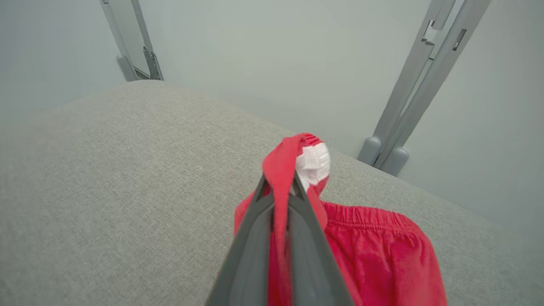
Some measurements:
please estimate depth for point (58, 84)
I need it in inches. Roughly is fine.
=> It's 28 in away.
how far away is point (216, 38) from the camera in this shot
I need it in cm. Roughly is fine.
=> I'd say 67 cm.
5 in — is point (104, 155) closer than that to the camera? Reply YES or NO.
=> NO
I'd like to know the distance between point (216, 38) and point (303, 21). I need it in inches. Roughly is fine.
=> About 12 in apart.
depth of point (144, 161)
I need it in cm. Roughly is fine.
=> I'd estimate 25 cm.
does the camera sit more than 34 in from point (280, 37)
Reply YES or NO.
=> NO
